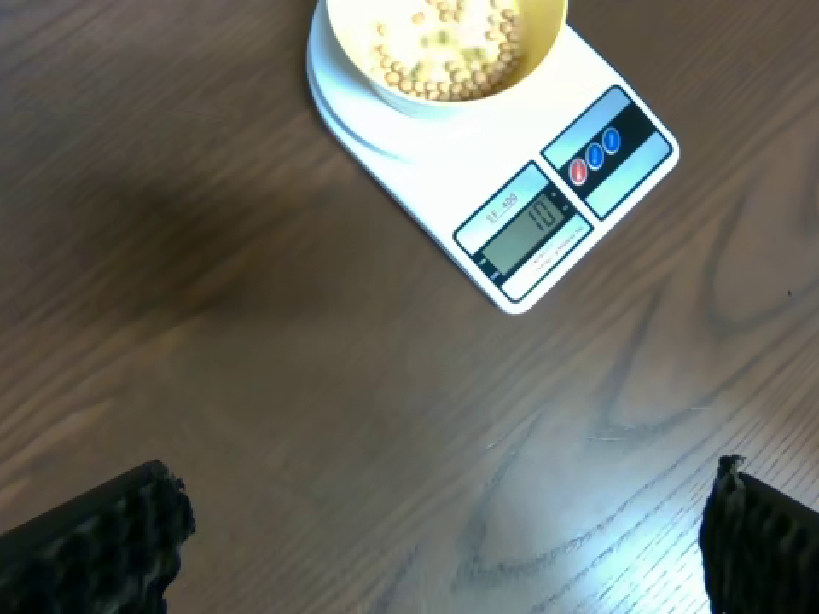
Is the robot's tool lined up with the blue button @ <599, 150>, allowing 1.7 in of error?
No

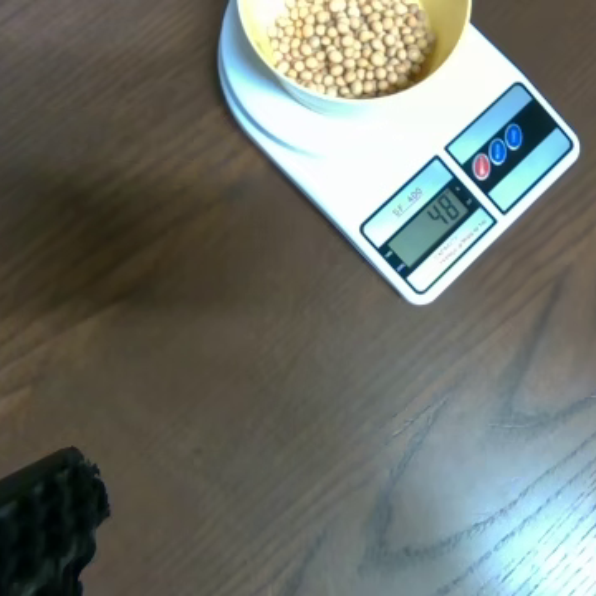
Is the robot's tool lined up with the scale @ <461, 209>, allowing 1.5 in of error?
No

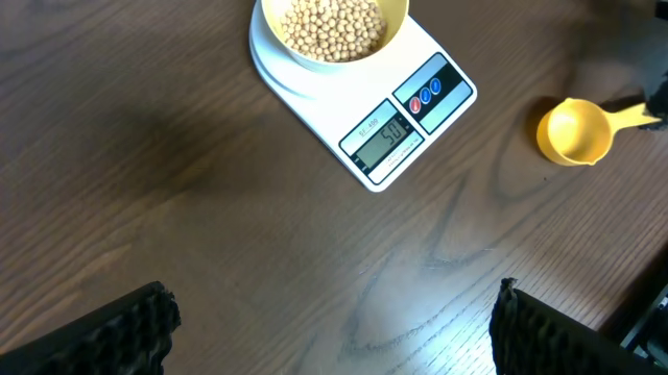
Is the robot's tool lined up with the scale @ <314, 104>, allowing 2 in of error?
Yes

